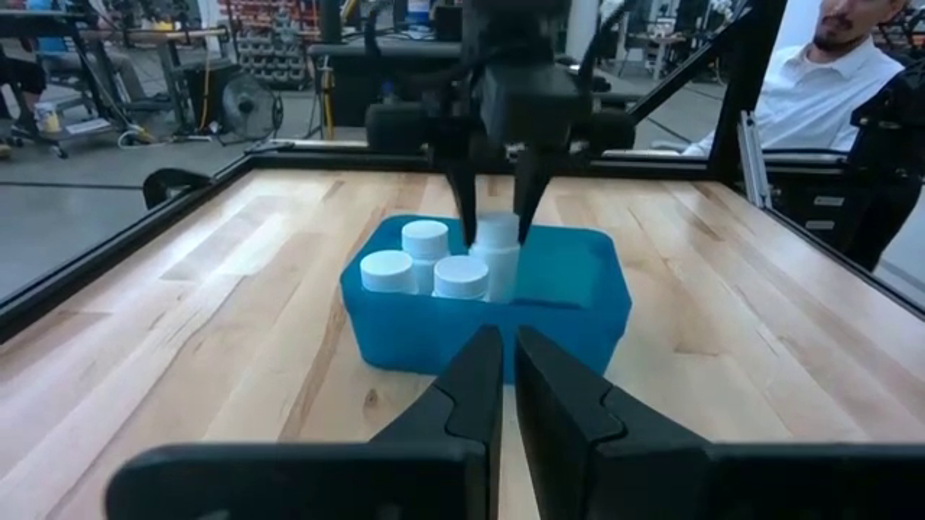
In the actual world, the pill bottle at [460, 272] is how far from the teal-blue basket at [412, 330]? roughly 2.0 in
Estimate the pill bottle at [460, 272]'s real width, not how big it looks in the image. roughly 1.4 in
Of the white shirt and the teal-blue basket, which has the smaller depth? the teal-blue basket
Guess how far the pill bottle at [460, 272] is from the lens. roughly 12.5 in
